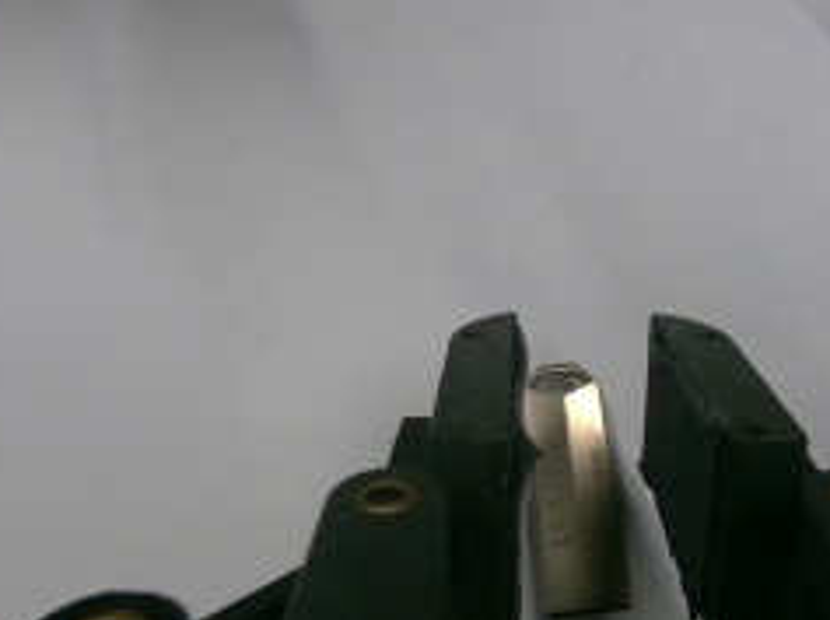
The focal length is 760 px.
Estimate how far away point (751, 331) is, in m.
0.130
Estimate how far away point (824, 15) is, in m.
0.171
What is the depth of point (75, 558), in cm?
11.6
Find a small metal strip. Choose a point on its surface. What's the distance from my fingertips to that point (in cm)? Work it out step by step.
Where the fingertips would meet: at (581, 376), depth: about 11.2 cm
Small metal strip: at (576, 485), depth: about 11.4 cm
Forward = object depth - fingertip depth = 11.4 - 11.2 = 0.2 cm
Right of the fingertips: about -0.1 cm
Down from the fingertips: about 1.6 cm
Total distance = sqrt(forward^2 + right^2 + down^2) = sqrt(0.2^2 + (-0.1)^2 + 1.6^2) = 1.6 cm
